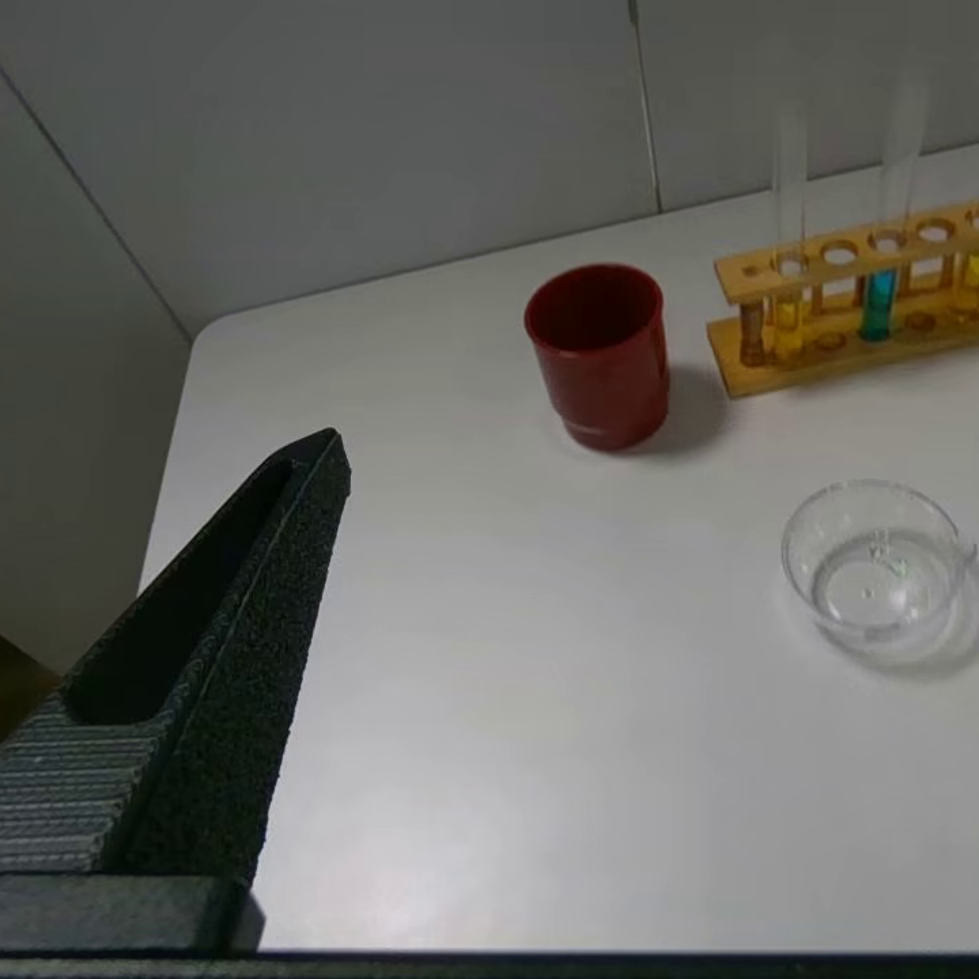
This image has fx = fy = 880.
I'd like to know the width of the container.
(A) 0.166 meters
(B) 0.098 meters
B
